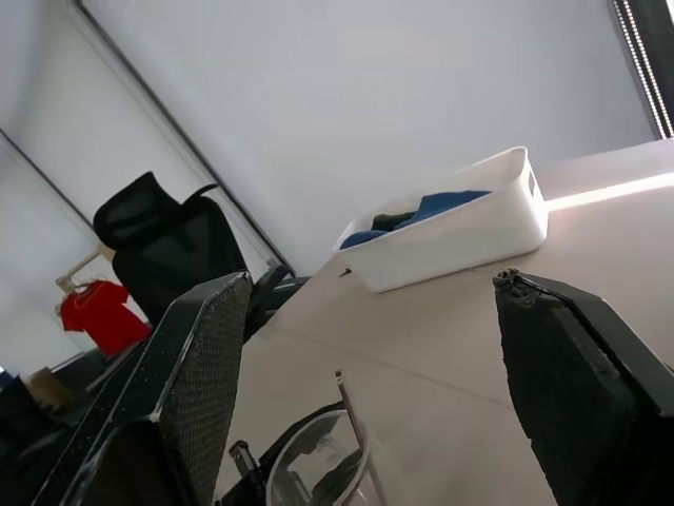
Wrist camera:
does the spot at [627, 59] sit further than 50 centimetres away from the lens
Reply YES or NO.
YES.

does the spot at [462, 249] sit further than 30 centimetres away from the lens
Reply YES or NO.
YES.

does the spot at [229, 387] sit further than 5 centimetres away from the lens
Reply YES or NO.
YES.

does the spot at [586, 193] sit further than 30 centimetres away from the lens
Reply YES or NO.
YES.

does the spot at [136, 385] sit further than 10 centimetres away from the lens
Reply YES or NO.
NO.

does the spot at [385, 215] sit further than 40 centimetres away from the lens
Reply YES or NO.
YES.

